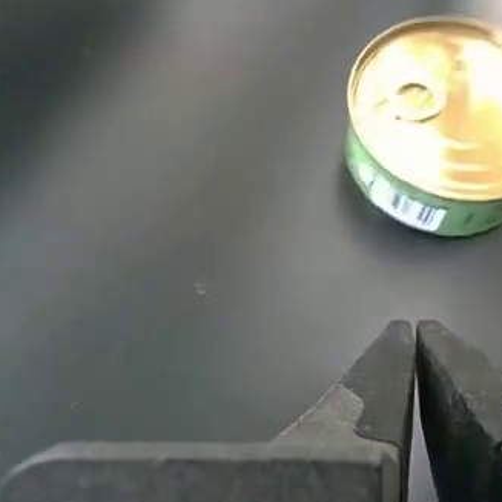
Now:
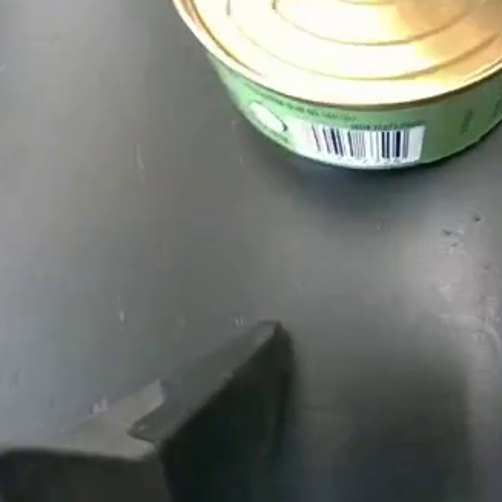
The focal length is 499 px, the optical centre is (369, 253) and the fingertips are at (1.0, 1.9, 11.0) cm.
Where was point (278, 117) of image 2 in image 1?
[374, 175]
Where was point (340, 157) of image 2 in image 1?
[392, 210]
